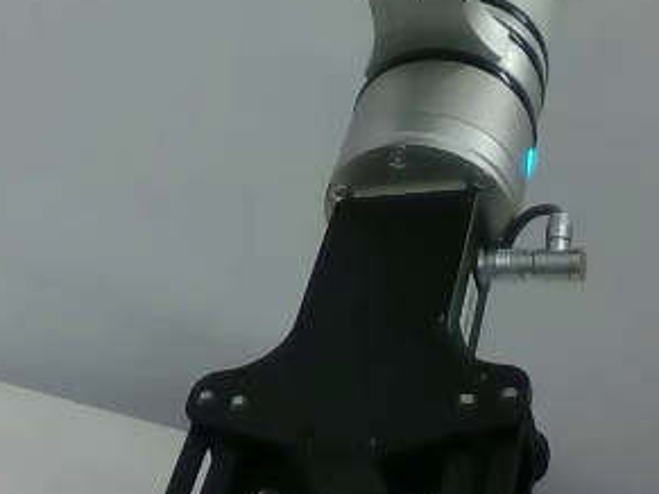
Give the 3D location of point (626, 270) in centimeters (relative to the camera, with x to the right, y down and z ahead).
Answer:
(17.6, 1.4, 85.1)

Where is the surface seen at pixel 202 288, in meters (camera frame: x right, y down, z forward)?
(-0.081, 0.027, 0.885)

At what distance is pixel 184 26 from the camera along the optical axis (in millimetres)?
857

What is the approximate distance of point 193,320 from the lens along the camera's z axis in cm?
88.9

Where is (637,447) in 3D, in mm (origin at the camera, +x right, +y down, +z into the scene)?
(185, 122, 867)

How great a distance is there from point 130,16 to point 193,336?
20.9cm

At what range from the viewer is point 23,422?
804 millimetres

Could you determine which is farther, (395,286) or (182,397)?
(182,397)

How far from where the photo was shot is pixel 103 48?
86.6 centimetres

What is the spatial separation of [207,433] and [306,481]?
34 millimetres

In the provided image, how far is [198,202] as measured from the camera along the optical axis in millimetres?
876

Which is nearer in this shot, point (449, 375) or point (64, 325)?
point (449, 375)

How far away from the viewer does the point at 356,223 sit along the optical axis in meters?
0.45

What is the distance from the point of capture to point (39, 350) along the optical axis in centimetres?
90.5

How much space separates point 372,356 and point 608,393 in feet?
1.61

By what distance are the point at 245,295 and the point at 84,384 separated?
126 mm

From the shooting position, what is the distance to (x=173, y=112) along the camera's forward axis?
2.846ft

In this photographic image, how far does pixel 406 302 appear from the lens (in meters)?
0.41

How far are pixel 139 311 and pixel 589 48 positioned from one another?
324 millimetres

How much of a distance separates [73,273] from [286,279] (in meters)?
0.14
